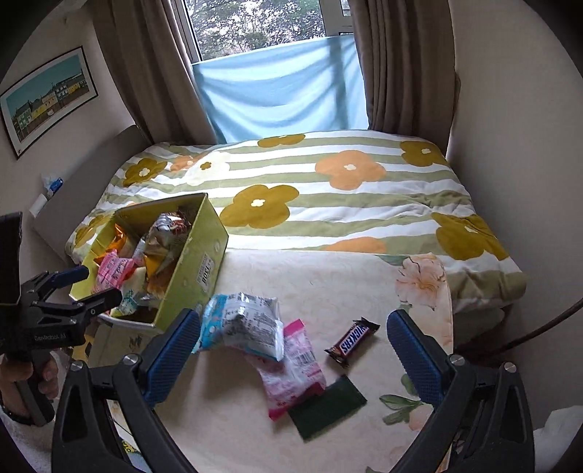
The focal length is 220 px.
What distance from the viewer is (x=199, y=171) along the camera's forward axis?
3.523ft

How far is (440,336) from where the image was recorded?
26.1 cm

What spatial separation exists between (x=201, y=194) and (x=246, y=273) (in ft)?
0.557

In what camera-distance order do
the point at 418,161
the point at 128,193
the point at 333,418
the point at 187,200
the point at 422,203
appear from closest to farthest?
the point at 333,418 < the point at 187,200 < the point at 422,203 < the point at 418,161 < the point at 128,193

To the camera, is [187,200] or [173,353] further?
[187,200]

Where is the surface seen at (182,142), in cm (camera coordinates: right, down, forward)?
(-84.8, -82.5, 144.5)

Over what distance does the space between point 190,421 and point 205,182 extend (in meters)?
1.013

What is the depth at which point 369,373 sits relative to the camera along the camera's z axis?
0.263 meters

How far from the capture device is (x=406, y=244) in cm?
53.5

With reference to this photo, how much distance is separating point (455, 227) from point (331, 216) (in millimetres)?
410

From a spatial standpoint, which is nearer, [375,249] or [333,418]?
[333,418]

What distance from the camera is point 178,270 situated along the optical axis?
0.915 ft

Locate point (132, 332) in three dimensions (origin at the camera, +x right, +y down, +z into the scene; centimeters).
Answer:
(-33.3, 17.5, 35.7)

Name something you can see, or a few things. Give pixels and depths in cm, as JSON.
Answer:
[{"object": "yellow-green box", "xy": [196, 262], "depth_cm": 32.7}, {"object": "flowered striped quilt", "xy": [328, 196], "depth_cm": 79.6}, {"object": "blue-and-silver packet", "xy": [244, 320], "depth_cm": 27.4}, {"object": "table", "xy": [364, 284], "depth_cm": 35.5}, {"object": "dark green packet", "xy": [328, 407], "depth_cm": 23.8}, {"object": "pink packet", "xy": [295, 368], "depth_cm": 26.0}]

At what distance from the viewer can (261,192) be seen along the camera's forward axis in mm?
871

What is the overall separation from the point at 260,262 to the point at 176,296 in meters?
0.183

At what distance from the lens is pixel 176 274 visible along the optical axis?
27.5 cm

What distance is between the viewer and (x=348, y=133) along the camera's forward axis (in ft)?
3.416
